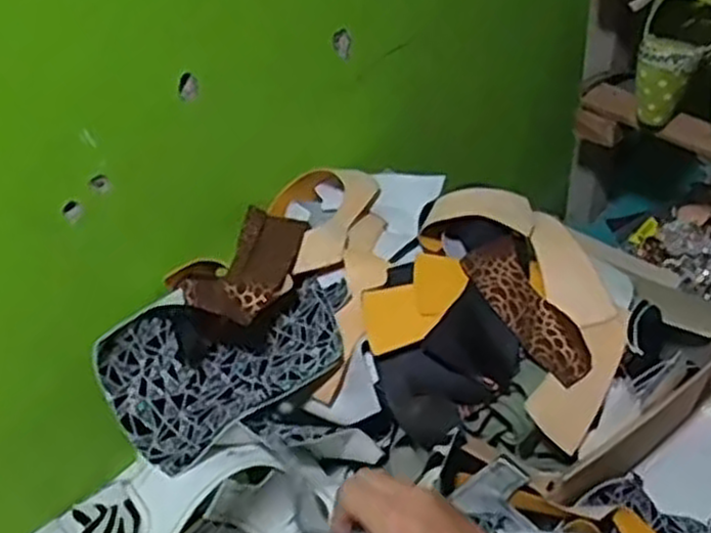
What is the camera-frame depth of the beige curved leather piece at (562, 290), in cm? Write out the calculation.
Edge pixels: (438, 197), (586, 436)
Real size parallel to the image plane ≈ 21.1 cm
Size in the image = √((586 - 438)² + (436 - 197)²) = 281 px
Focal length ≈ 800 px
Depth = focal length · real size / size in the image = 800 · 21.1 / 281 = 60.1 cm
